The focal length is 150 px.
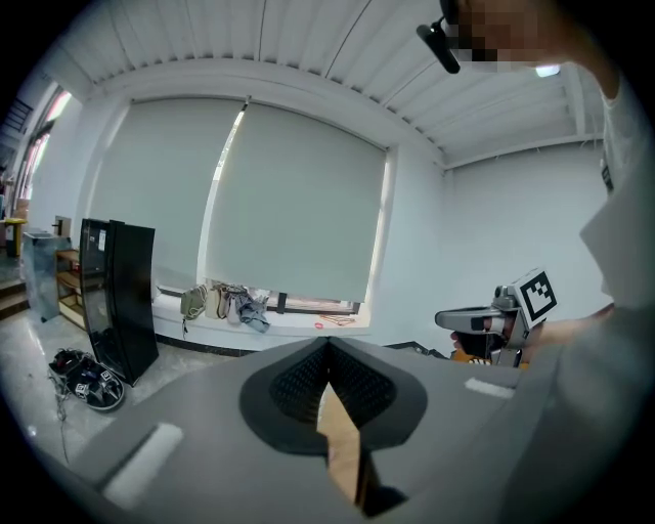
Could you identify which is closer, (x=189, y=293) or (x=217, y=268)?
(x=189, y=293)

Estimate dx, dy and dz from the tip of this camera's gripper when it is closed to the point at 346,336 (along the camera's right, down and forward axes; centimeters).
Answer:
(20.6, 74.7, 143.7)

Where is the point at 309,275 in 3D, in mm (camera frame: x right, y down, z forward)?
(-171, 148, 1564)

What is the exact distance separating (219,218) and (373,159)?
182.7 centimetres

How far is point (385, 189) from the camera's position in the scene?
1709mm

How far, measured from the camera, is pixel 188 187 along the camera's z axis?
1103 millimetres

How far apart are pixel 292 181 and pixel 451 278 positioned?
231.8cm

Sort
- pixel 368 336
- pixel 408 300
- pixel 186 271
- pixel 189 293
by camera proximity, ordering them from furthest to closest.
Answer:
pixel 408 300, pixel 368 336, pixel 186 271, pixel 189 293

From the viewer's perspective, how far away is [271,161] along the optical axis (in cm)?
132.3

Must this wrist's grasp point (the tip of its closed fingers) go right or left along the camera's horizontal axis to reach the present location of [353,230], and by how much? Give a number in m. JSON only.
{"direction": "right", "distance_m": 0.290}

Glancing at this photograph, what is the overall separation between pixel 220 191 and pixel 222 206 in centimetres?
14.3

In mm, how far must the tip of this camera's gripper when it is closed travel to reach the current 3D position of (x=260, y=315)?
1297

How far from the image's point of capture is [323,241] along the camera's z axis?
157.1 centimetres

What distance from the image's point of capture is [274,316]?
4.792 ft

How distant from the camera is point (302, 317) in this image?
1.573 m

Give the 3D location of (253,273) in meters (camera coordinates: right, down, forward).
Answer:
(-0.697, 0.119, 1.394)

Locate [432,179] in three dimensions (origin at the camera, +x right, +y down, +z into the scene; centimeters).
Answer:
(151.1, -116.8, 180.2)

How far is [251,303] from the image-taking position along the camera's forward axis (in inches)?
48.22

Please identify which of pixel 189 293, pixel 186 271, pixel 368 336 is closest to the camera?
pixel 189 293

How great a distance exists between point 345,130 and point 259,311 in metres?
2.160

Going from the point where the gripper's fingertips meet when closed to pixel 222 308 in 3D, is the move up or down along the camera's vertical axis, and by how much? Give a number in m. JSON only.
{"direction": "down", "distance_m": 0.349}

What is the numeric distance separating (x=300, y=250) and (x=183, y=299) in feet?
3.714

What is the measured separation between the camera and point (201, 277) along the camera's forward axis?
1.255 meters

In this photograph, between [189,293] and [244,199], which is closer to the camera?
[189,293]

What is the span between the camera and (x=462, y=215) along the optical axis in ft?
5.579

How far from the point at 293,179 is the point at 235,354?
1775 millimetres
